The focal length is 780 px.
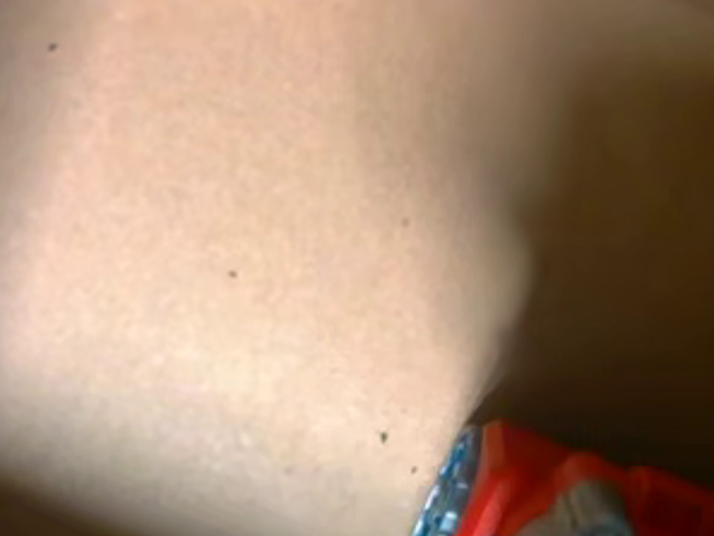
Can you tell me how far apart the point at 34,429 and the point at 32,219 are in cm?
4.1

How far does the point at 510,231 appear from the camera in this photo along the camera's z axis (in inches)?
5.55

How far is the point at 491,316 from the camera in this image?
143 mm

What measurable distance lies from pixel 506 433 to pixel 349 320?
0.04m

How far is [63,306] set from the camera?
6.15 inches

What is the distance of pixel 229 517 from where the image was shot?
156mm

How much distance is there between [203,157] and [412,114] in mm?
39

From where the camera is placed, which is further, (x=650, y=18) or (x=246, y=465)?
(x=246, y=465)

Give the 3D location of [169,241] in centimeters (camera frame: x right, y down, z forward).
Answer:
(-3.4, -0.5, 15.1)

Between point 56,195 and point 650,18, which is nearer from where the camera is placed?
point 650,18

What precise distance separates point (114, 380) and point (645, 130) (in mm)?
110

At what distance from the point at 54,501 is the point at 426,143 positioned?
0.335 ft

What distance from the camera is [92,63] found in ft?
0.49

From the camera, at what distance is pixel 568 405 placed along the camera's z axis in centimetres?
14.3

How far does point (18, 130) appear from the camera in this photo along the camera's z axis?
0.502 ft

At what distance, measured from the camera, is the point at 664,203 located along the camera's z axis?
0.14 meters

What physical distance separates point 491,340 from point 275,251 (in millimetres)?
43

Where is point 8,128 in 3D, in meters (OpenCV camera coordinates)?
(-0.063, -0.025, 0.153)

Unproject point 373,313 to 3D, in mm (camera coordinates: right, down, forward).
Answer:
(4, 9, 147)

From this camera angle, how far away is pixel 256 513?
0.15 meters
